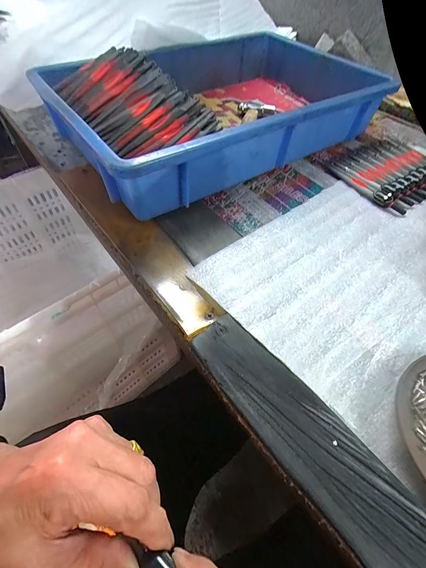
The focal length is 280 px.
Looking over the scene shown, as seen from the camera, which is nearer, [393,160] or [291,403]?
[291,403]

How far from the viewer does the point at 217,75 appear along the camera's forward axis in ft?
1.65

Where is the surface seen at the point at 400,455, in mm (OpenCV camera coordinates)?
(125, 114, 186)

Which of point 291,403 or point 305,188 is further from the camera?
point 305,188

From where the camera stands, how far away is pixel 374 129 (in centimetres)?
46.3

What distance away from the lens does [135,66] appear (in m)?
0.32

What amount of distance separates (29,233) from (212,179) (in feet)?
1.65

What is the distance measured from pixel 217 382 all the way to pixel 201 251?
13.3 cm

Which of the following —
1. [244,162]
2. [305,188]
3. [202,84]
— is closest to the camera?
[244,162]

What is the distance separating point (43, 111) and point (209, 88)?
28.6cm

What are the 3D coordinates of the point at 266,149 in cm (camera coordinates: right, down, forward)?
(6.4, -16.0, 33.0)

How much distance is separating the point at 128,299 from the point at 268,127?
331mm

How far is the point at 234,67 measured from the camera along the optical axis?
0.51 m

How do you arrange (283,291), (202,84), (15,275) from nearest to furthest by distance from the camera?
1. (283,291)
2. (202,84)
3. (15,275)

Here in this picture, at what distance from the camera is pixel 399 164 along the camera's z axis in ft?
1.26

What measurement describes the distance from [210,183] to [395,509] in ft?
1.02

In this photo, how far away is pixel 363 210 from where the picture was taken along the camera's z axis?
1.102 ft

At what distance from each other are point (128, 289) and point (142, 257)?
0.20 meters

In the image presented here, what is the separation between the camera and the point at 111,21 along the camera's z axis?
34.3 cm

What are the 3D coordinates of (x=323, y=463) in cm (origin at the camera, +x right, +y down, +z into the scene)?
(7.0, 11.3, 17.6)

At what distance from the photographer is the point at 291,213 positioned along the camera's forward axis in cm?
32.9

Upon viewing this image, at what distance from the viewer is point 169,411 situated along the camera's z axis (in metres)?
0.40

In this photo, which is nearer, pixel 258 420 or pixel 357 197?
pixel 258 420
